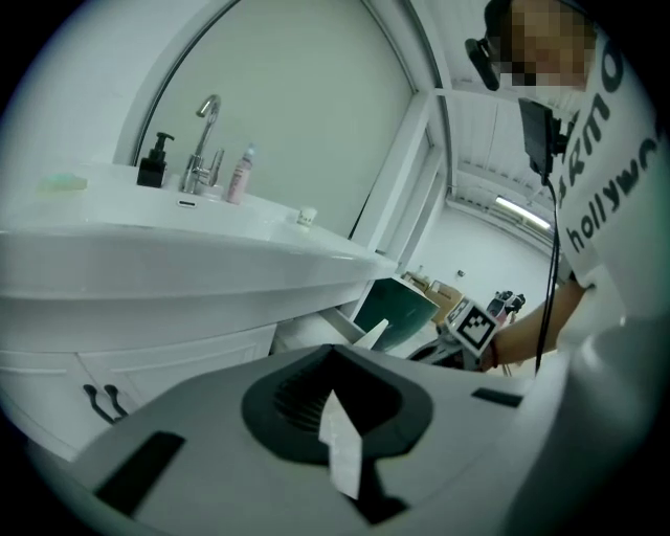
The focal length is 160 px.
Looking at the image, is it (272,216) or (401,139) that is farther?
(401,139)

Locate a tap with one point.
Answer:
(204, 137)

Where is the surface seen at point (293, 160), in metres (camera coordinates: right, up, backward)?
(-0.218, 0.586, -0.738)

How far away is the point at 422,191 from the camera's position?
193.5 cm

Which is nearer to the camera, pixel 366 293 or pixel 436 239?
pixel 366 293

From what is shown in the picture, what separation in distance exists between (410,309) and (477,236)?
3597mm

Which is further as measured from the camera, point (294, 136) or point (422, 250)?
point (422, 250)

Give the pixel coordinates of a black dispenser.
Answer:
[155, 159]

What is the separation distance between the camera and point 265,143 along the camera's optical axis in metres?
0.59

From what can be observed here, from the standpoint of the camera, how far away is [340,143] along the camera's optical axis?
0.88 metres

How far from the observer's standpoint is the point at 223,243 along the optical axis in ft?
0.34

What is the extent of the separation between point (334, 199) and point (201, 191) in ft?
2.94

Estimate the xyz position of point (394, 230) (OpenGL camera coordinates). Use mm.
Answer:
(860, 554, -2148)

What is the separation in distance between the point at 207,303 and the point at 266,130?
81.4 centimetres

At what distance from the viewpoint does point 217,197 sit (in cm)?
40.4

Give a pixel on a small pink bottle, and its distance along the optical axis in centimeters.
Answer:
(242, 173), 38.6 centimeters

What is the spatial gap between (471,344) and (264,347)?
33.7cm

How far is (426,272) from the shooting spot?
3.53 m

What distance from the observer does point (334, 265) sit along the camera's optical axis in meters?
0.23

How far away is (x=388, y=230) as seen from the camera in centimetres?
201.2
